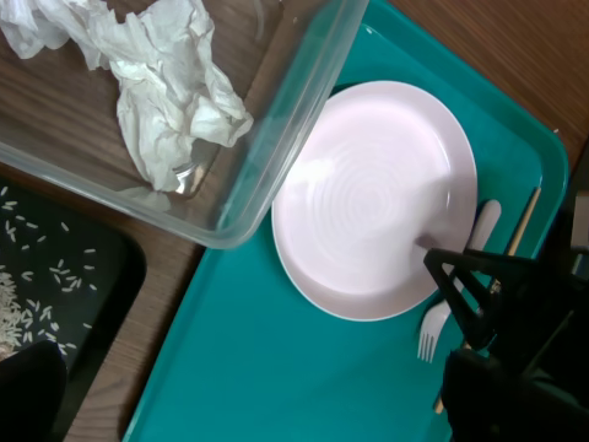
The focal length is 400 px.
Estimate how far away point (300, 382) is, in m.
0.34
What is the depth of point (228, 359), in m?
0.31
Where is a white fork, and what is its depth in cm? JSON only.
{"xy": [438, 313], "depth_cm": 36.3}
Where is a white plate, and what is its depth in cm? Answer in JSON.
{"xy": [378, 197], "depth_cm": 32.8}
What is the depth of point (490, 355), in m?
0.27
